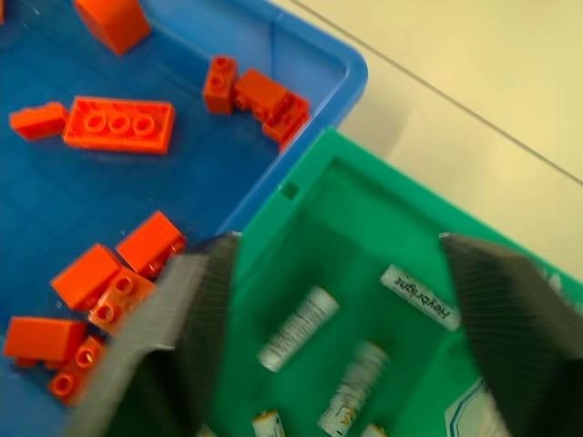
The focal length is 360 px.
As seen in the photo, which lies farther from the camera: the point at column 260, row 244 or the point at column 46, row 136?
point at column 46, row 136
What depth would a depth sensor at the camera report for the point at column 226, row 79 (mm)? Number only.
221
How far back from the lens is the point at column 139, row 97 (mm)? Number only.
240
